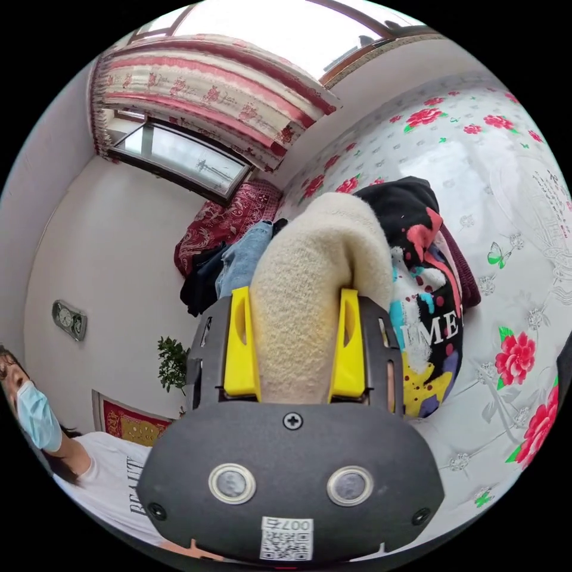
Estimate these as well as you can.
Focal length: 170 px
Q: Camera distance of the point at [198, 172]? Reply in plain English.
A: Along the camera's viewing axis, the point at [198, 172] is 1.26 m out.
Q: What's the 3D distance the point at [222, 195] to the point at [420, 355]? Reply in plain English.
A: A string stretched from the point at [222, 195] to the point at [420, 355] would measure 1.69 m.
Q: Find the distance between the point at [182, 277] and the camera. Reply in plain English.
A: The z-distance from the camera to the point at [182, 277] is 1.53 m.
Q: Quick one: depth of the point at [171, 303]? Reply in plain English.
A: The camera sees the point at [171, 303] at a depth of 1.46 m.
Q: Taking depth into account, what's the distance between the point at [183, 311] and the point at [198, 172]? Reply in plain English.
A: Between the point at [183, 311] and the point at [198, 172], the distance is 1.41 m.
